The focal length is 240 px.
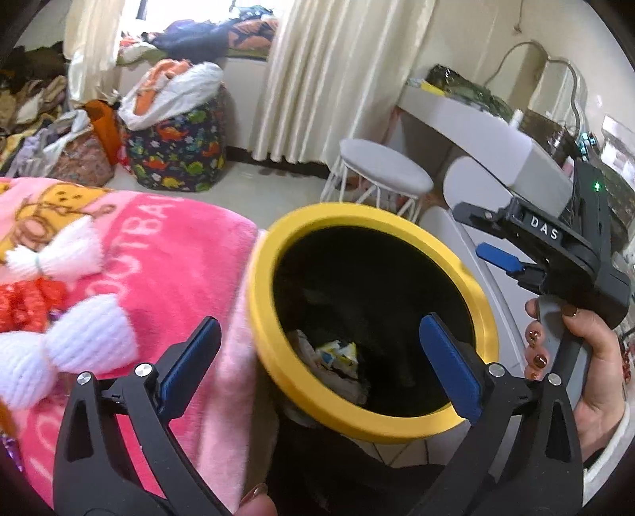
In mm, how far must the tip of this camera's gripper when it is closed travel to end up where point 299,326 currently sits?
260

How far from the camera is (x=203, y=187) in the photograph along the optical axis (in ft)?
3.512

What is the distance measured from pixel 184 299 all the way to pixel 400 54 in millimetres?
1295

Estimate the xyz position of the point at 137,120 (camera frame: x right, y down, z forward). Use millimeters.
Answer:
(-707, -516, 659)

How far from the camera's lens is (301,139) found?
116.6cm

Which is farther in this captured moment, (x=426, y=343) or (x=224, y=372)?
(x=224, y=372)

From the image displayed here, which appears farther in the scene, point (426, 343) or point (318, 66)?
point (318, 66)

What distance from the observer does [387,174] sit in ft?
2.227

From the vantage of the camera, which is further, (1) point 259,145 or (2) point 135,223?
(1) point 259,145

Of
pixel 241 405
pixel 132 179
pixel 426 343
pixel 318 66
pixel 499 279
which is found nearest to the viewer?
pixel 426 343

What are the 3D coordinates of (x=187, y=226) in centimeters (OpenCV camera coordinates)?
(-14.0, -2.8, 23.7)

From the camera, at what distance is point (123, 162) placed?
1.047m

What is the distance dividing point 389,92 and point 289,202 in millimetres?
771

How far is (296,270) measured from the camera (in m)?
0.275

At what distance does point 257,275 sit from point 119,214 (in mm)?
195

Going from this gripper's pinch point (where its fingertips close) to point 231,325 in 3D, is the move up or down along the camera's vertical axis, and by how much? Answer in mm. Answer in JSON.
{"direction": "down", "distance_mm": 26}

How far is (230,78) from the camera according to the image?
3.284 feet

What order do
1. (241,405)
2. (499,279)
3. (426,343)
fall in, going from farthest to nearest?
(499,279)
(241,405)
(426,343)

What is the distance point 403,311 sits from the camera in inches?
13.27

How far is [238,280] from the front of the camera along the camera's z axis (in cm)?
22.2

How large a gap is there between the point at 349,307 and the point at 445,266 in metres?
0.159

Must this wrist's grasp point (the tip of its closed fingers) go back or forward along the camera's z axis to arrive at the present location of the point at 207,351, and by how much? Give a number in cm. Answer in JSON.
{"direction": "back", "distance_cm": 3.8}

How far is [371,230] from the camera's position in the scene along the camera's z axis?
30.9 centimetres

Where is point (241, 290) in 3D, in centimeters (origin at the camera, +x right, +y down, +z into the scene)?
(-7.1, 3.5, 21.9)

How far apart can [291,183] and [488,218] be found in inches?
50.08

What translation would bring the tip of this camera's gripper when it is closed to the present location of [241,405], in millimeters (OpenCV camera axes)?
(-57, 80, 20)
